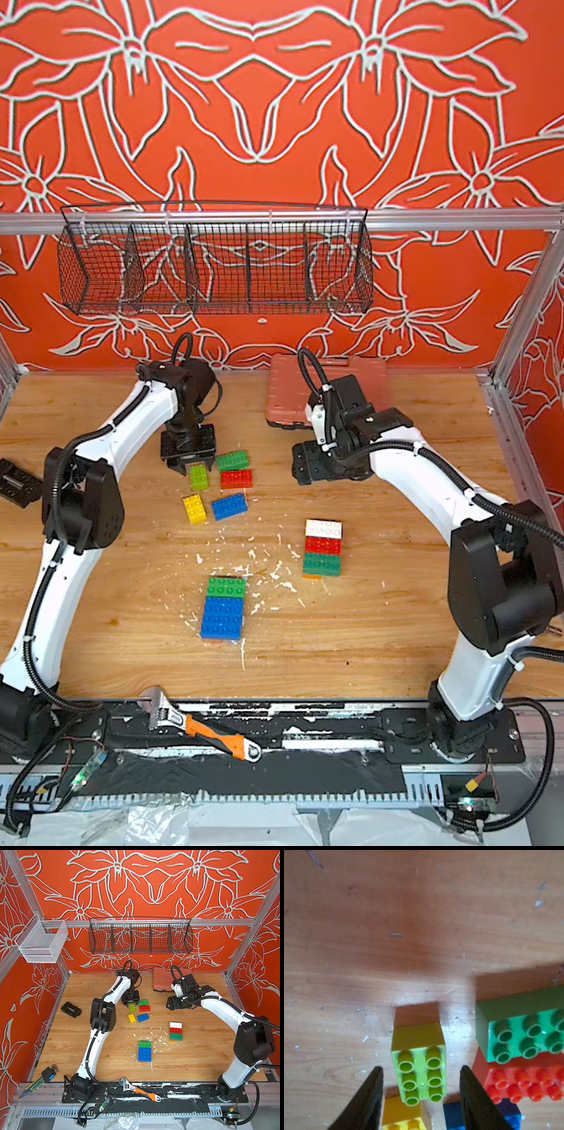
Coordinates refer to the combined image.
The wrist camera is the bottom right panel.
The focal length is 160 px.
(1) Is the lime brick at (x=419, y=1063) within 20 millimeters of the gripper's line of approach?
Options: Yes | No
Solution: Yes
